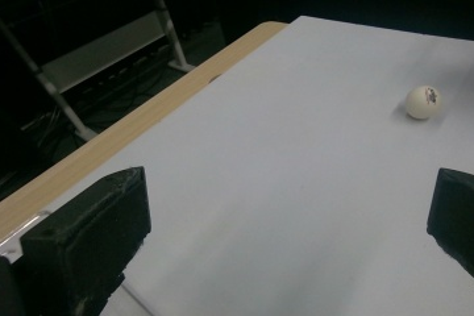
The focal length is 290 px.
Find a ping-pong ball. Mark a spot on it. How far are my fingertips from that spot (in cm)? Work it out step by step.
Where the fingertips would meet: at (289, 174), depth ≈ 11.2 cm
Ping-pong ball: at (423, 102), depth ≈ 32.9 cm
Ahead = object depth - fingertip depth = 32.9 - 11.2 = 21.7 cm
Right of the fingertips ≈ 17.6 cm
Down from the fingertips ≈ -7.1 cm
Straight-line distance = sqrt(ahead^2 + right^2 + down^2) = sqrt(21.7^2 + 17.6^2 + (-7.1)^2) = 28.8 cm
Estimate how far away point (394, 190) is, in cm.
29.3
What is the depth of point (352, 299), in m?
0.23
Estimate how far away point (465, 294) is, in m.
0.22
